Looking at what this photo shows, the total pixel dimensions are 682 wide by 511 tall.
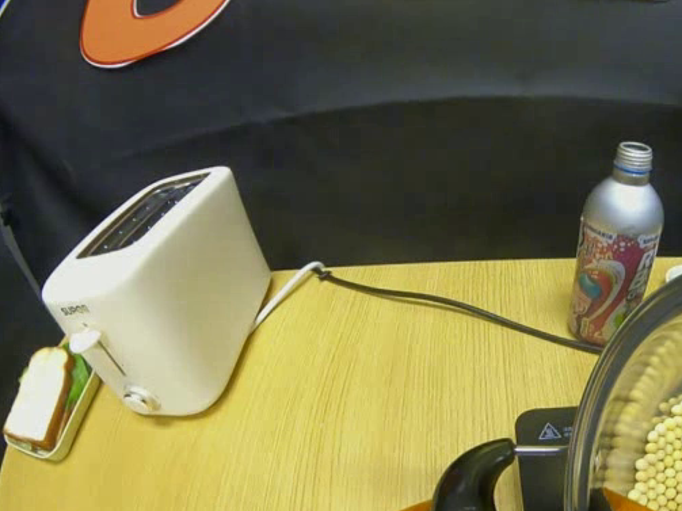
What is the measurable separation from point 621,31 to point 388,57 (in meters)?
0.262

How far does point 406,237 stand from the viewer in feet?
1.803

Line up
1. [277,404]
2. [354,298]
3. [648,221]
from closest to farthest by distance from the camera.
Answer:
[648,221] → [277,404] → [354,298]

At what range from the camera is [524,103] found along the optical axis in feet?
1.422

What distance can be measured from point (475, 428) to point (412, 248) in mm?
327

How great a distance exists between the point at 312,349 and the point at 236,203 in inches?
6.78

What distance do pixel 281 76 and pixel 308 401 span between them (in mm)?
402

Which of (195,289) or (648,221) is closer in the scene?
(648,221)

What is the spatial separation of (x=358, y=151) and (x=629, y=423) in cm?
44.2

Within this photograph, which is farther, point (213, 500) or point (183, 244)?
point (183, 244)

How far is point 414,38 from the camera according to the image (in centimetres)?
43.4

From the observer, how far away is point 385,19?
16.96 inches

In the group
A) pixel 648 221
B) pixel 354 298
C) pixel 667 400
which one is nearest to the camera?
pixel 667 400

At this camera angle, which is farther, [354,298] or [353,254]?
[353,254]

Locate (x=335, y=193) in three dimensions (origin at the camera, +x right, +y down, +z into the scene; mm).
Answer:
(-10, -87, 541)

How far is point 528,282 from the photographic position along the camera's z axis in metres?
0.385

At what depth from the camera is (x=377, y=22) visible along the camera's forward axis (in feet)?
1.425

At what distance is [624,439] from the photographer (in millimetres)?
138

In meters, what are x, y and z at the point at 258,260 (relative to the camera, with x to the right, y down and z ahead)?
(-0.089, 0.004, 0.456)

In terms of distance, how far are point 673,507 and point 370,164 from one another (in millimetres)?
481

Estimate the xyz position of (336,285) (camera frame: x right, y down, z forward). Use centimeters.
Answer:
(-0.4, 3.5, 45.9)

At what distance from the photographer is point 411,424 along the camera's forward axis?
0.921ft

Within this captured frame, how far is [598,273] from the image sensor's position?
25.4 cm
